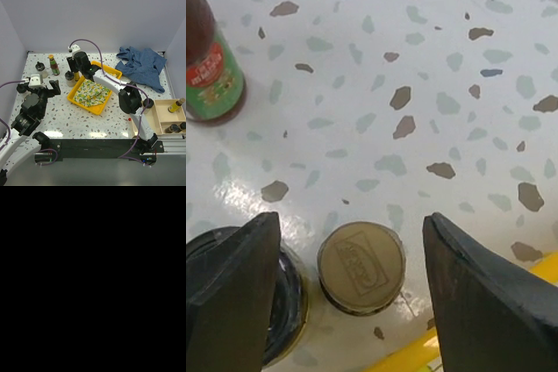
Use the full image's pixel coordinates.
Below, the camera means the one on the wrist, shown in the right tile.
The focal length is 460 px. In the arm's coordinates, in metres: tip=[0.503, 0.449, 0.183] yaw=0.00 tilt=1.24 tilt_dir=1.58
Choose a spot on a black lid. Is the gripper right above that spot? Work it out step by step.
Black lid: at (286, 289)
Where the gripper would land: (349, 226)
Gap right in the picture ≈ -0.027 m
Gap up in the picture ≈ -0.016 m
Picture right, in the arm's axes = (cos(yaw), sin(yaw)) = (cos(0.00), sin(0.00)) = (1.000, 0.000)
Picture up, in the arm's axes = (-sin(yaw), cos(yaw)) = (0.000, 1.000)
Move = gap right × picture right + gap up × picture up = -0.027 × (1.000, 0.000) + (-0.016) × (0.000, 1.000) = (-0.027, -0.016) m
Target = tip + move = (0.503, 0.449) + (-0.027, -0.016) = (0.476, 0.433) m
Distance to move = √((-0.027)² + (-0.016)²) = 0.031 m
Lined up (within 0.02 m)? 0.031 ≥ 0.02, so no
